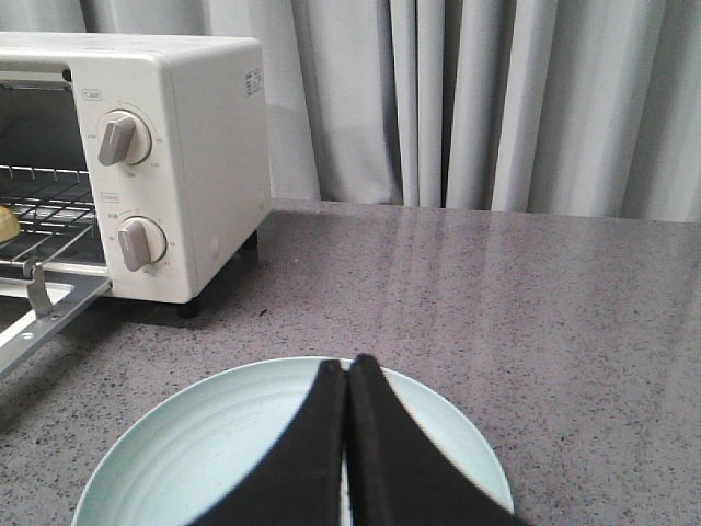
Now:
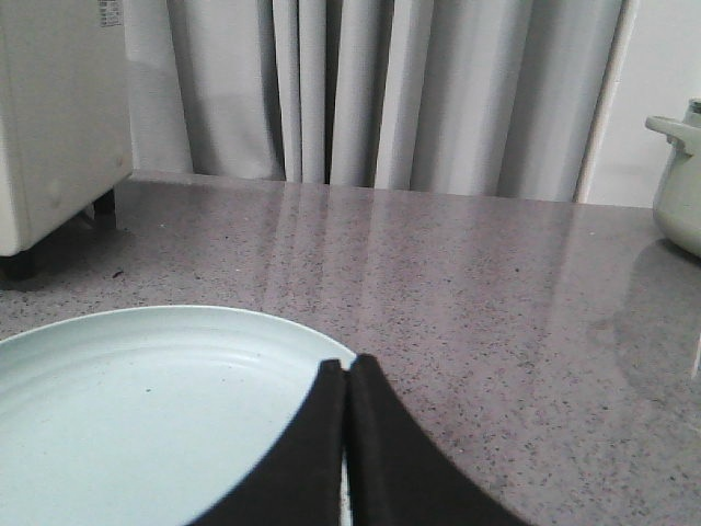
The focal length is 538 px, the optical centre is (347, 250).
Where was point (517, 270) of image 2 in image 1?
[636, 311]
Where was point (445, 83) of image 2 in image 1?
[566, 104]
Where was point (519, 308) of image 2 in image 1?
[634, 358]
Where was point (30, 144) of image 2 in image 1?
[197, 213]
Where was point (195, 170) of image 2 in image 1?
[322, 196]
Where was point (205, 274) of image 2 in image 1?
[333, 313]
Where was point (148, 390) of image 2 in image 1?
hidden
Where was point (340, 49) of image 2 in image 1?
[457, 79]
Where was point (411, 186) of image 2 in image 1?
[528, 208]
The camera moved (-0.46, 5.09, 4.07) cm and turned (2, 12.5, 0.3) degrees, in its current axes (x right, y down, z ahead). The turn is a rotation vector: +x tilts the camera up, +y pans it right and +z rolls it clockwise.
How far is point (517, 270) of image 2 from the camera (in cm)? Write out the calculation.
Match in image 1: (636, 311)
Lens distortion: small
Without the rotation = (636, 311) rotated by (-2, -12.5, -0.3) degrees = (500, 323)
Shift in y = 323 - 270 = 53 px
Pixels from centre = 323 - 250 = 73 px
Depth = (focal length * move down - pixels from centre * move ahead) / shift = (538 * 5.09 - 73 * 4.07) / 53 = (2738.42 - 297.11) / 53 = 2441.31 / 53 = 46.1 cm
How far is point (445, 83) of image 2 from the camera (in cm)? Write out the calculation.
Match in image 1: (566, 104)
Lens distortion: small
Without the rotation = (566, 104) rotated by (-2, -12.5, -0.3) degrees = (437, 131)
Shift in y = 131 - 83 = 48 px
Pixels from centre = 131 - 250 = -119 px
Depth = (focal length * move down - pixels from centre * move ahead) / shift = (538 * 5.09 - (-119) * 4.07) / 48 = (2738.42 - (-484.33)) / 48 = 3222.75 / 48 = 67.1 cm
